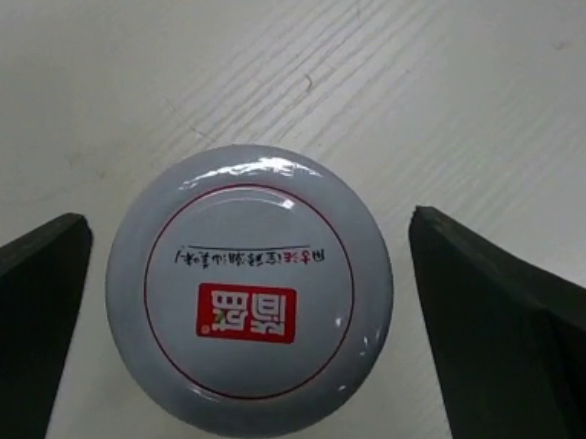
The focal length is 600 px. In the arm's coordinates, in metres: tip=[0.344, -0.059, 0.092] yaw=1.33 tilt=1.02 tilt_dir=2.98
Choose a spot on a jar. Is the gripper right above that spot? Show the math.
Jar: at (248, 291)
Spot straight below the gripper: (248, 224)
Gap right in the image ≈ 0.004 m
Gap up in the image ≈ -0.015 m
Image right, in the arm's axes = (cos(yaw), sin(yaw)) = (cos(1.33), sin(1.33)) = (0.238, 0.971)
Image up, in the arm's axes = (-sin(yaw), cos(yaw)) = (-0.971, 0.238)
Move = gap right × image right + gap up × image up = 0.004 × (0.238, 0.971) + (-0.015) × (-0.971, 0.238) = (0.016, 0.000) m
New position = tip + move = (0.344, -0.059) + (0.016, 0.000) = (0.360, -0.059) m
Length of the move = √(0.016² + 0.000²) = 0.016 m
Lined up (within 0.02 m)? 0.016 < 0.02, so yes
